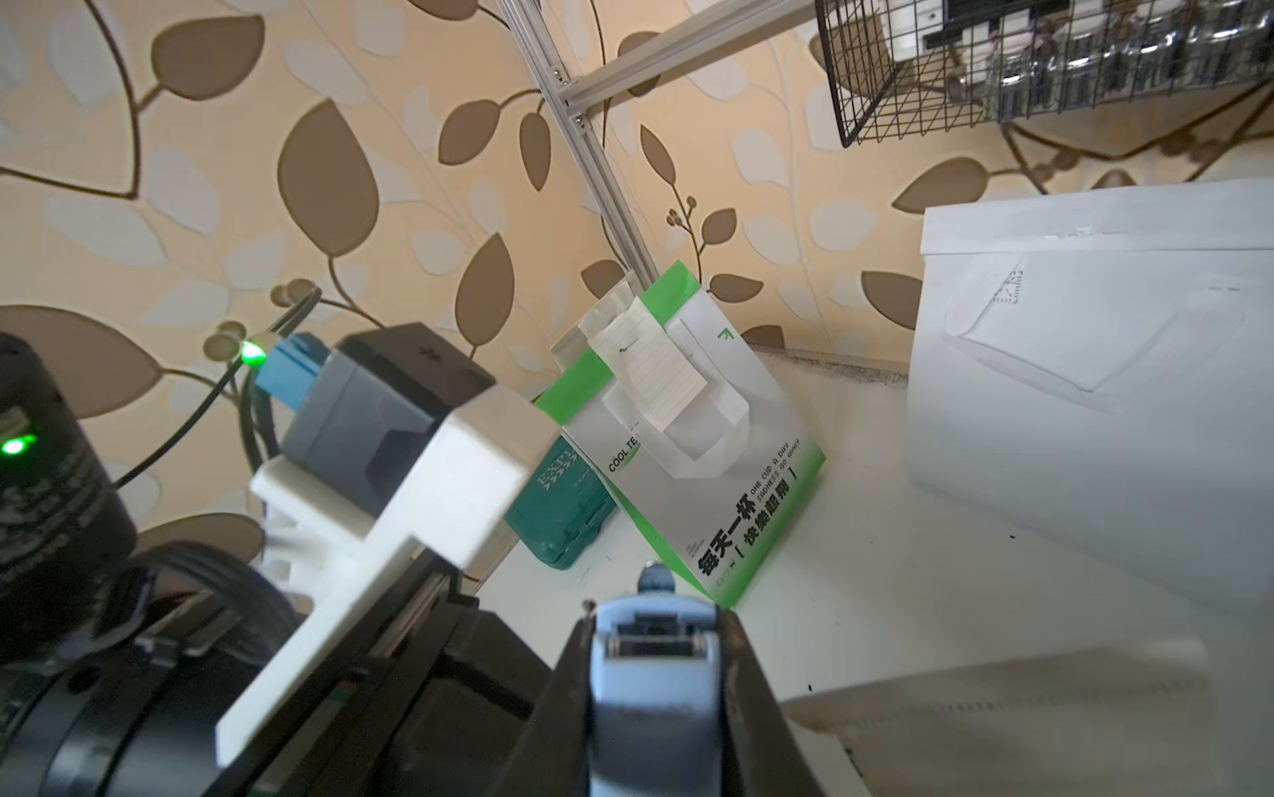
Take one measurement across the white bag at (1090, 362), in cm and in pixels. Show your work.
Real size ≈ 25.5 cm
Endpoints: (1090, 193), (1090, 551)
Size in pixels = 551 - 193 = 358 px
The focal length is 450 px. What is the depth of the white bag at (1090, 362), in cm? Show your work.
Distance from the camera = focal length * real size / size in pixels = 450 * 25.5 / 358 = 32.1 cm
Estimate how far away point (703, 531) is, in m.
0.435
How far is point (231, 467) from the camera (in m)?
0.492
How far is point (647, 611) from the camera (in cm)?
8.9
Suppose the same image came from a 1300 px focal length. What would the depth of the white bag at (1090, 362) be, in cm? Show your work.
Distance from the camera = focal length * real size / size in pixels = 1300 * 25.5 / 358 = 92.6 cm
